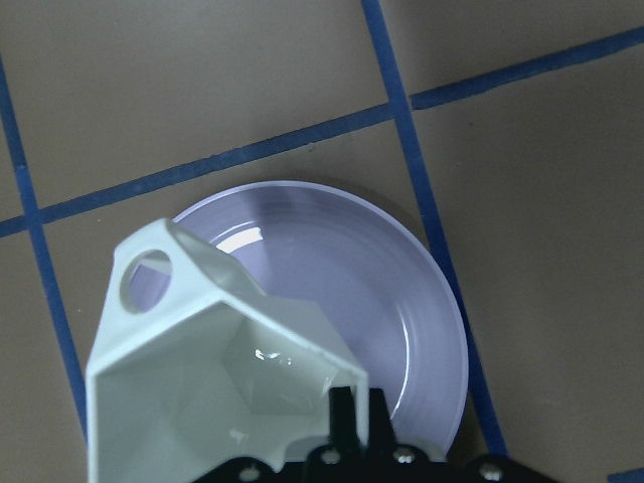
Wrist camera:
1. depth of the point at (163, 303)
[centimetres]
14.1
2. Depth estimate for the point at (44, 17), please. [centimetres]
28.8
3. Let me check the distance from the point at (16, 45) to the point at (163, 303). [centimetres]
25.2
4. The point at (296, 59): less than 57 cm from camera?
yes
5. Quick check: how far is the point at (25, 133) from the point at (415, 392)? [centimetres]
28.5
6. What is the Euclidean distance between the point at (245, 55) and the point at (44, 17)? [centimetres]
13.1
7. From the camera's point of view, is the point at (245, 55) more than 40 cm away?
no
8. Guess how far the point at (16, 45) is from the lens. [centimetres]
29.0
